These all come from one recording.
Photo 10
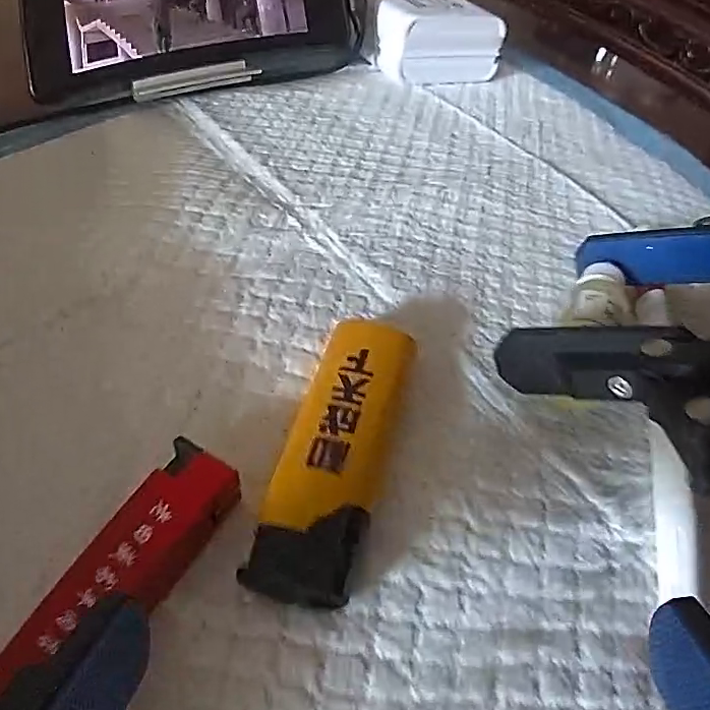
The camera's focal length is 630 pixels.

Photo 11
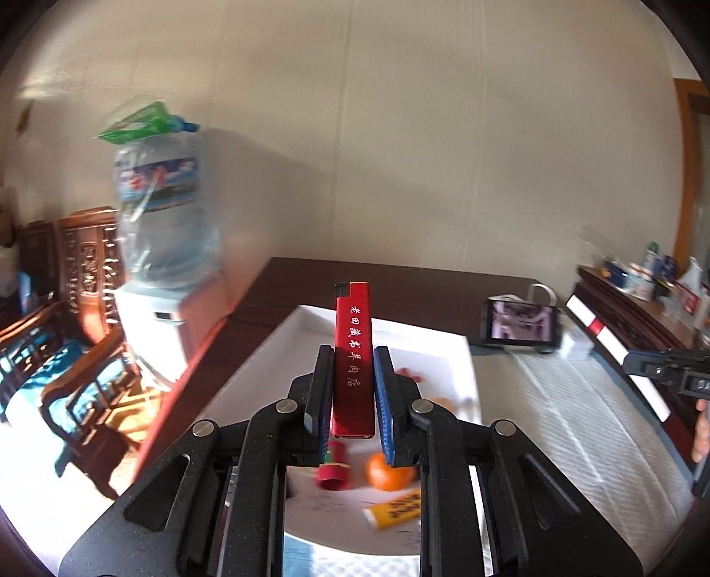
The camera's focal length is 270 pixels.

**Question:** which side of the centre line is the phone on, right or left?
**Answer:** right

